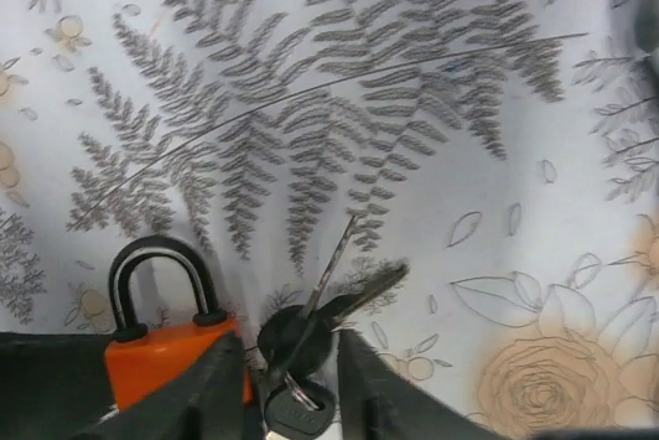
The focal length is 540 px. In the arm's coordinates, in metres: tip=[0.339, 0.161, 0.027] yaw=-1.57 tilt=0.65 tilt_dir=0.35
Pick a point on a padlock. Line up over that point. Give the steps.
Padlock: pixel (149, 356)
Spot straight below the gripper: (306, 316)
Error right in the picture ≈ -0.043 m
Error up in the picture ≈ -0.008 m
Picture right, in the arm's axes = (cos(yaw), sin(yaw)) = (cos(-1.57), sin(-1.57)) = (0.001, -1.000)
Picture up, in the arm's axes = (-sin(yaw), cos(yaw)) = (1.000, 0.001)
Move = error right × picture right + error up × picture up = -0.043 × (0.001, -1.000) + (-0.008) × (1.000, 0.001) = (-0.008, 0.043) m
New position = tip + move = (0.339, 0.161) + (-0.008, 0.043) = (0.331, 0.204) m
Length of the move = √((-0.008)² + 0.043²) = 0.044 m
Lined up before the move (within 0.02 m)? 0.044 ≥ 0.02, so no
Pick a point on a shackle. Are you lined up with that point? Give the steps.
Shackle: pixel (156, 246)
Spot straight below the gripper: (306, 316)
Error right in the picture ≈ -0.050 m
Error up in the picture ≈ 0.021 m
Picture right, in the arm's axes = (cos(yaw), sin(yaw)) = (cos(-1.57), sin(-1.57)) = (0.001, -1.000)
Picture up, in the arm's axes = (-sin(yaw), cos(yaw)) = (1.000, 0.001)
Move = error right × picture right + error up × picture up = -0.050 × (0.001, -1.000) + 0.021 × (1.000, 0.001) = (0.021, 0.050) m
New position = tip + move = (0.339, 0.161) + (0.021, 0.050) = (0.360, 0.211) m
Length of the move = √(0.021² + 0.050²) = 0.054 m
Lined up (within 0.02 m)? 0.054 ≥ 0.02, so no
